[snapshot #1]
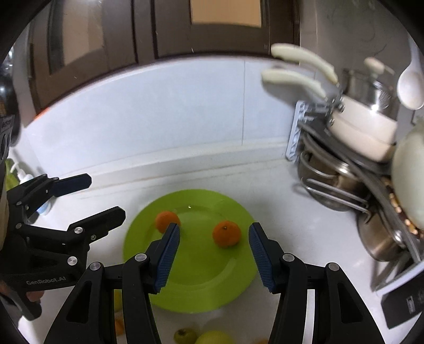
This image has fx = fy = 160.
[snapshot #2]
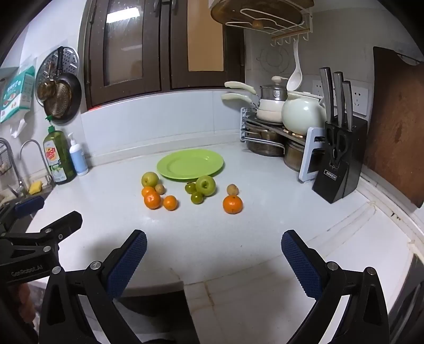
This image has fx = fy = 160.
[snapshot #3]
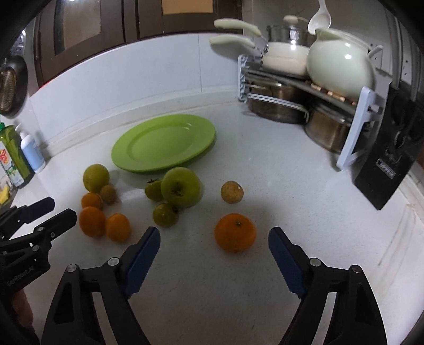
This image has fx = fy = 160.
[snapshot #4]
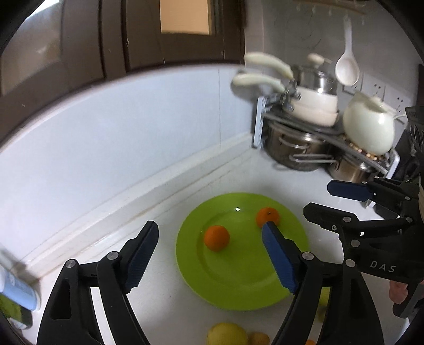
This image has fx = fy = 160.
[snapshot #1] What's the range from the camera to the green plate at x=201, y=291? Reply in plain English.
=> The depth is 18.5 cm.
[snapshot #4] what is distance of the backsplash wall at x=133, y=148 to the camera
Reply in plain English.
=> Close to 25.5 cm.
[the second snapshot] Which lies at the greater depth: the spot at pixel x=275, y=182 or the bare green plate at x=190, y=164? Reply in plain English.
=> That would be the bare green plate at x=190, y=164.
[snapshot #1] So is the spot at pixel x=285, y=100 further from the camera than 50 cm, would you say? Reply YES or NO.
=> NO.
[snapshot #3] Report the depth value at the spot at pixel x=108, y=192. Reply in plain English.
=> Depth: 20.5 cm.
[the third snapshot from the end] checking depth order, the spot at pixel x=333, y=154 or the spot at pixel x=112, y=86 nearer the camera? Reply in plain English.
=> I'd say the spot at pixel x=333, y=154.
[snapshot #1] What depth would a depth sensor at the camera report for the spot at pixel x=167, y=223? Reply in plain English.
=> 24.3 cm, roughly.
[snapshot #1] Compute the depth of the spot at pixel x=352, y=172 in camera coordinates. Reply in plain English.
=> It's roughly 20.5 cm from the lens.
